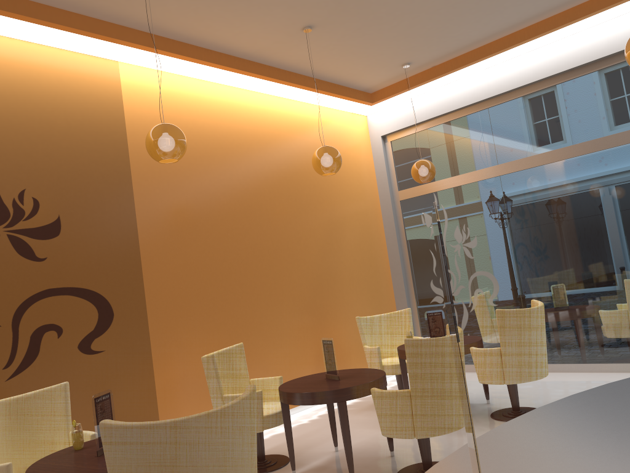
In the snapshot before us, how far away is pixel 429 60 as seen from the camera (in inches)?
266

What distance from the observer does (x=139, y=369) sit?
4963 millimetres

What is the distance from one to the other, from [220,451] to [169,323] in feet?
10.1

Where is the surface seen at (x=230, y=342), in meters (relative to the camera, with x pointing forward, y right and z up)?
(5.75, -0.89, -1.11)

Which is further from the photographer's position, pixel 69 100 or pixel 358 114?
pixel 358 114

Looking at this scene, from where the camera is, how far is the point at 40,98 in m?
4.71

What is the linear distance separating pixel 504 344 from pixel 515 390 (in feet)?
1.92

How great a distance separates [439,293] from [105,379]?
462cm

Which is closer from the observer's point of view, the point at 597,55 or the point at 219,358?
the point at 219,358

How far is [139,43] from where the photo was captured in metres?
5.02

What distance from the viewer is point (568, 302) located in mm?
6487

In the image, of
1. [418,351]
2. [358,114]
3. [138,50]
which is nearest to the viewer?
[418,351]

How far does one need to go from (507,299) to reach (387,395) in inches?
151

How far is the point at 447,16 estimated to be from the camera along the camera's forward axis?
5.65 metres

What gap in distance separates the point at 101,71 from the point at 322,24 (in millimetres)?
2178

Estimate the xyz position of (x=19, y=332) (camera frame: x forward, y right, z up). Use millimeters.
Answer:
(4292, -2321, -757)

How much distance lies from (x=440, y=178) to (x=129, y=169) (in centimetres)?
424

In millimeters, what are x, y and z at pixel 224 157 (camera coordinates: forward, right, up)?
(6113, -1010, 879)

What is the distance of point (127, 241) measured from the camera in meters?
5.09

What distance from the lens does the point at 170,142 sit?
12.8 feet

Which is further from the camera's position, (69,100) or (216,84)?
(216,84)

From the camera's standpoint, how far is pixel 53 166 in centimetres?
470

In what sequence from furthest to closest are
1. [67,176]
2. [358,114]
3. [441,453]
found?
[358,114] → [67,176] → [441,453]
